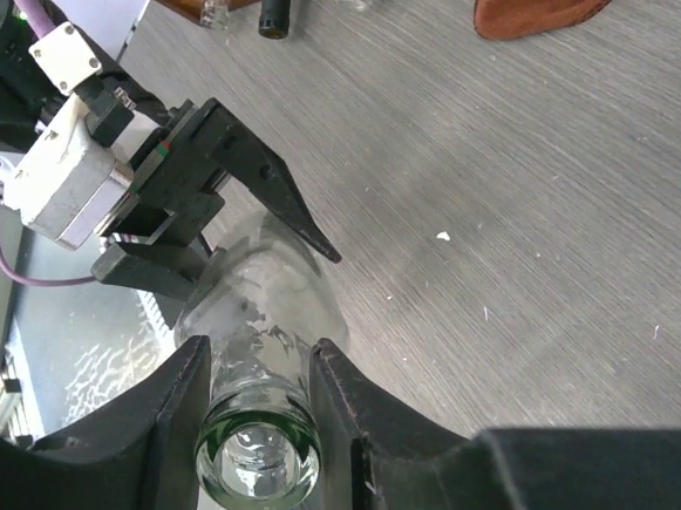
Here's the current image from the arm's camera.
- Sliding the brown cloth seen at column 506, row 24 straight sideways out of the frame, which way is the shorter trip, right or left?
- Right
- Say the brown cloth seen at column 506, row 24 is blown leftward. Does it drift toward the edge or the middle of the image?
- The middle
